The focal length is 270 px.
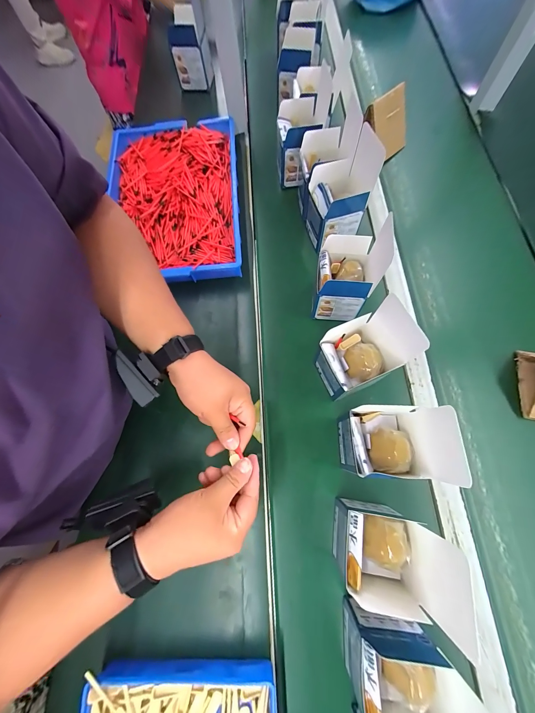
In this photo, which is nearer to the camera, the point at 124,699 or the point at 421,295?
the point at 124,699

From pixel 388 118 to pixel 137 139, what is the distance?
1.898 ft

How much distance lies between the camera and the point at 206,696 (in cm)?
33.1

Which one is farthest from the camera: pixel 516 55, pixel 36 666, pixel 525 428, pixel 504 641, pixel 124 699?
pixel 525 428

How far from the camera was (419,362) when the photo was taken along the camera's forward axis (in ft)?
1.534

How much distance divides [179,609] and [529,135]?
1.175 m

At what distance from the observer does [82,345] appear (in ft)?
0.782

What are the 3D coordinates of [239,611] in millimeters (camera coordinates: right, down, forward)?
(-39, 356, 370)

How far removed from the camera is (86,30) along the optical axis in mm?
771

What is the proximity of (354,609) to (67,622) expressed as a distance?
32.4 cm

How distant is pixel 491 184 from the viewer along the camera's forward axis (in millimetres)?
677

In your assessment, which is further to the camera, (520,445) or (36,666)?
(520,445)

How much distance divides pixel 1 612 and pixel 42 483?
0.361ft

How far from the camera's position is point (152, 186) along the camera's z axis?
22.88 inches

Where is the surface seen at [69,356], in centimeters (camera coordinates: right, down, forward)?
(-17.1, 0.0, 22.9)

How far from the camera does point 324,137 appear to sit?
505 mm

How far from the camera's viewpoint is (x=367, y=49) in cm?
91.7

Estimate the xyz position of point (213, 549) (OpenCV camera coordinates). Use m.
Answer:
(-0.054, 0.192, 0.264)

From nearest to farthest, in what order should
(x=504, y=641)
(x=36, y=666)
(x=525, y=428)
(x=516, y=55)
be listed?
1. (x=36, y=666)
2. (x=504, y=641)
3. (x=516, y=55)
4. (x=525, y=428)

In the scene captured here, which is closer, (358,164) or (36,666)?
(36,666)

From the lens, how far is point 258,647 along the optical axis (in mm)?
359

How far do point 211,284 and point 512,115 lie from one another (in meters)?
0.811

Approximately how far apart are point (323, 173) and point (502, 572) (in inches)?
27.44
